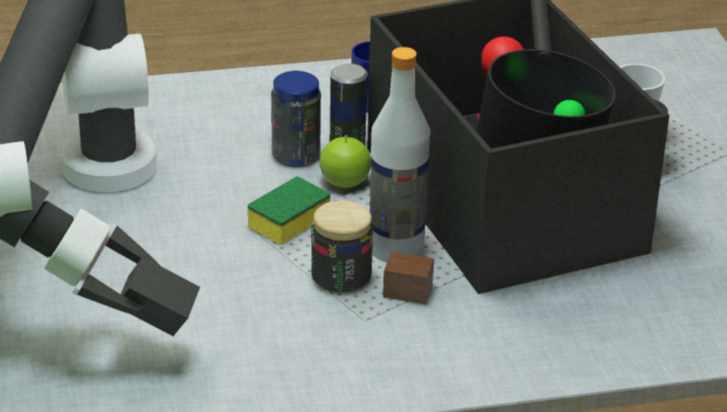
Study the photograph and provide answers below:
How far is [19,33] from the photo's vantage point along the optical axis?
7.657 ft

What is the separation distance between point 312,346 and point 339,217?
17.6 centimetres

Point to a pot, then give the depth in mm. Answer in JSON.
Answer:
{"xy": [540, 91], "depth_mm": 2496}

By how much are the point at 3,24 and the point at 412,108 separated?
2.623 m

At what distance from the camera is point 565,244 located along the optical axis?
241.0 centimetres

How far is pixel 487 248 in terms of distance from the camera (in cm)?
236.0

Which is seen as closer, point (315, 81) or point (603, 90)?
point (603, 90)

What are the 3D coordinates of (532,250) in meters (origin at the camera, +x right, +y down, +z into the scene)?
(0.222, 0.058, 2.393)

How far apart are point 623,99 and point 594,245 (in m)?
0.202

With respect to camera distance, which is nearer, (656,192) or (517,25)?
(656,192)

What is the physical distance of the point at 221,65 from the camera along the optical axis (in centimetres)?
459.0

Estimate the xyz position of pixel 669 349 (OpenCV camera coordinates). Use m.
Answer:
(0.388, 0.182, 2.310)

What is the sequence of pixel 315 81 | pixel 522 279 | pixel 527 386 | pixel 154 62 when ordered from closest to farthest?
pixel 527 386
pixel 522 279
pixel 315 81
pixel 154 62

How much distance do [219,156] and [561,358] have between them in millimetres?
644

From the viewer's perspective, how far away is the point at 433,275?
240.0 centimetres

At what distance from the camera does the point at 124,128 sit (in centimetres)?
255.6

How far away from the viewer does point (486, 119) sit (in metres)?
2.395

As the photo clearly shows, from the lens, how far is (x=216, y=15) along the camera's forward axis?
480.9 cm
